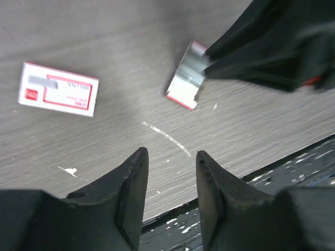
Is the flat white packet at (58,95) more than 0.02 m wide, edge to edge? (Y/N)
Y.
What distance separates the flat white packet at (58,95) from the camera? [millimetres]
223 mm.
